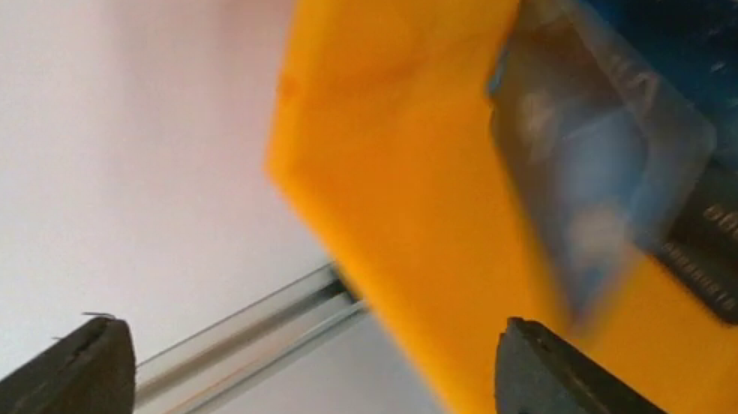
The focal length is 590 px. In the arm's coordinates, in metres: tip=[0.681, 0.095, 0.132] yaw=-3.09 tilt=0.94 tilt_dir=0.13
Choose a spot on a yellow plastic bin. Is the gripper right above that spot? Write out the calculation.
Yellow plastic bin: pixel (435, 87)
Spot straight below the gripper: (646, 159)
Offset right in the image ≈ -0.054 m
Offset up in the image ≈ 0.006 m
Image right, in the arm's axes = (cos(yaw), sin(yaw)) = (cos(-3.09), sin(-3.09)) = (-0.999, -0.052)
Image up, in the arm's axes = (-sin(yaw), cos(yaw)) = (0.052, -0.999)
Move = offset right · image right + offset up · image up = -0.054 · (-0.999, -0.052) + 0.006 · (0.052, -0.999) = (0.054, -0.003) m
Goal = tip + move = (0.681, 0.095) + (0.054, -0.003) = (0.735, 0.092) m
Length of the move = √(0.054² + (-0.003)²) = 0.054 m
Lined up (within 0.02 m)? 0.054 ≥ 0.02, so no
